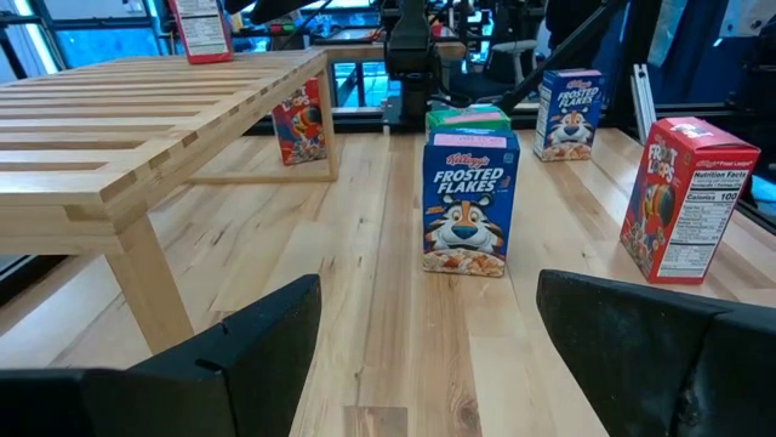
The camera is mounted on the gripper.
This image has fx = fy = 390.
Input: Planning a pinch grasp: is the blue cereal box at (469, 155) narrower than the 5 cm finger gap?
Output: No.
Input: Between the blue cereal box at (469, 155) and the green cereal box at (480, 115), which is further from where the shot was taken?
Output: The green cereal box.
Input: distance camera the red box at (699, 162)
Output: 29.0 cm.
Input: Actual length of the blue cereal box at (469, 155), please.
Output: 13.2 cm.
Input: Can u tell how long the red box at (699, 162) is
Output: 13.5 cm.
